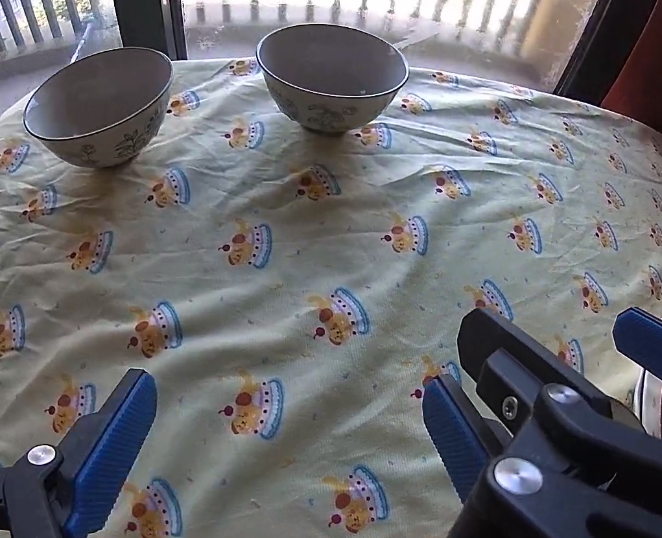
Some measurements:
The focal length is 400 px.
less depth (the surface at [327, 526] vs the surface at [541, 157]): The surface at [327, 526]
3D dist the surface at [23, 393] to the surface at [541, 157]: 51 cm
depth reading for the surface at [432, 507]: 20 cm
